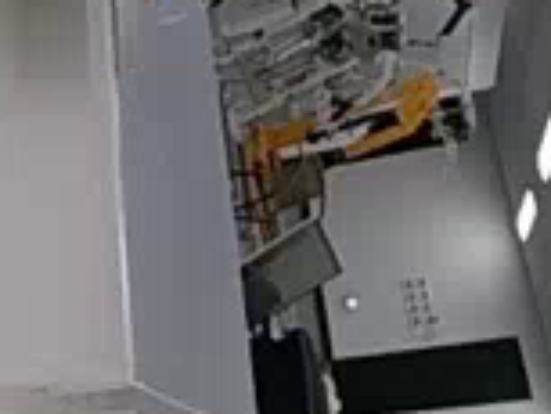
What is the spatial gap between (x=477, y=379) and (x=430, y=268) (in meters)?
1.101

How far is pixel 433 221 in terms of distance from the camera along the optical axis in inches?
300.18

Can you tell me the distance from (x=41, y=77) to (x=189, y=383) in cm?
28.4

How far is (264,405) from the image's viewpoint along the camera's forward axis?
1.528 m

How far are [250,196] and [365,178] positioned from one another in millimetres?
2694

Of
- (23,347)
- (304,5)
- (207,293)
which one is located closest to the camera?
(23,347)

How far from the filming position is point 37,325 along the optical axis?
0.958ft

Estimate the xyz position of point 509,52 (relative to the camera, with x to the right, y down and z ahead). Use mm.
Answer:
(1968, -1348, 7325)

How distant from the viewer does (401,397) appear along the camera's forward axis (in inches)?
305.29

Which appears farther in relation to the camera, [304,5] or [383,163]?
[383,163]

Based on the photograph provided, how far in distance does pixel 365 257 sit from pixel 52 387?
7480 mm

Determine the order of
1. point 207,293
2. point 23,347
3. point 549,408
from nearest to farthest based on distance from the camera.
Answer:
point 23,347 → point 207,293 → point 549,408

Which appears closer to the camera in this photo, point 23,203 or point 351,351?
point 23,203

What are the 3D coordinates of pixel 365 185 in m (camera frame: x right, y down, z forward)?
(0.804, -0.205, 7.749)

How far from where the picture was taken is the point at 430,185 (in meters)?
7.635

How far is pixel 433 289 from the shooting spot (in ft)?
24.860

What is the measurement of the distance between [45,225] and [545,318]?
792.5 centimetres

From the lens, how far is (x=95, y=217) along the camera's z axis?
30.0 cm

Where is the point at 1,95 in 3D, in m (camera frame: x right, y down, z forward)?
(-0.120, -0.049, 0.329)

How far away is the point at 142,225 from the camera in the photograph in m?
0.593

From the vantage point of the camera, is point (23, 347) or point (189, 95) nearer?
point (23, 347)

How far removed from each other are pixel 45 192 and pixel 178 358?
0.269 meters

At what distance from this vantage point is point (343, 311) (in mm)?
7717
